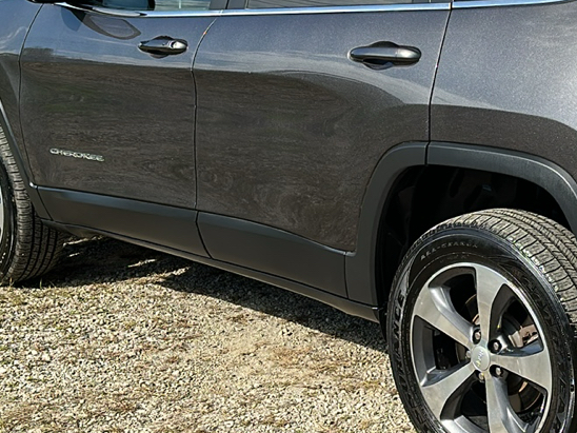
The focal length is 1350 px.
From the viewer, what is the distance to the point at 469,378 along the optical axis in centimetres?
370

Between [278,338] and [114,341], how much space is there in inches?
24.2

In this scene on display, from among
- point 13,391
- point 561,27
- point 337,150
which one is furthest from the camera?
point 13,391

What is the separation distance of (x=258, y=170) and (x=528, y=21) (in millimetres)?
1149

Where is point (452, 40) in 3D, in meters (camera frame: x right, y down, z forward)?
(0.43, -0.47, 3.56)

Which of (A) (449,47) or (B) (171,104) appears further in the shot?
(B) (171,104)

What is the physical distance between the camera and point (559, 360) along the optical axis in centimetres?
335

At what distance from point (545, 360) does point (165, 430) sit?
4.61ft

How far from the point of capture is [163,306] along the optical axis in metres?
5.54

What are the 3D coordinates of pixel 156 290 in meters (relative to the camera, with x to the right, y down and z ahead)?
(-0.54, 0.30, 5.75)

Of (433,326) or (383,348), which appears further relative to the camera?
(383,348)

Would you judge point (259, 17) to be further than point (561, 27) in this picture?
Yes

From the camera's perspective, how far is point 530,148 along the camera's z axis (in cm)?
333

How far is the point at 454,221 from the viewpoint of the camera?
11.8 ft

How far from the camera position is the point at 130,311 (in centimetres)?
550

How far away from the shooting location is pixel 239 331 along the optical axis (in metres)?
5.18

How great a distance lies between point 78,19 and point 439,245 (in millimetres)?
1985

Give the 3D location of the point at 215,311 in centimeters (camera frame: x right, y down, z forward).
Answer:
(-28, 37, 543)

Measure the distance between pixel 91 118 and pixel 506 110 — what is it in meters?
2.02

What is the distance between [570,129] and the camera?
3.22 meters

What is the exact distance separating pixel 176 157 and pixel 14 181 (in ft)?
3.70

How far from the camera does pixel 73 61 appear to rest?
16.3 feet

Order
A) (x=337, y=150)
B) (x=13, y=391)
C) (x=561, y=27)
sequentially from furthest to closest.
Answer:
(x=13, y=391)
(x=337, y=150)
(x=561, y=27)
